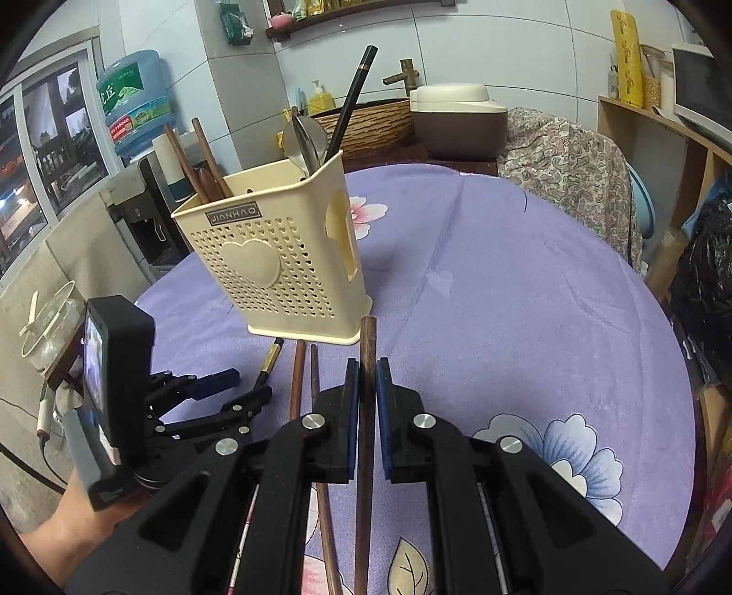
### What depth does the camera see the cream holder at (284, 256) at? Tell me briefly.
Around 7.6 inches.

### Estimate how far the cream holder at (284, 256) lies from the spot at pixel (417, 346) in the physical scene. Tell me briefly.
Looks like 5.2 inches.

### Does the camera see the spot at pixel (462, 247) at a greater distance than the spot at pixel (404, 434)? (Y/N)
Y

### Distance from the spot at pixel (331, 451) to the spot at pixel (404, 434)? Tell me briefly.
About 0.9 inches.

### Of the spot at pixel (335, 190) and the spot at pixel (331, 451), which is a longer way from the camera? Tell me briefly.
The spot at pixel (335, 190).

### I'm wondering how far the spot at pixel (335, 190) is from the spot at pixel (375, 66). Tell me briefly.
My estimate is 39.8 inches.

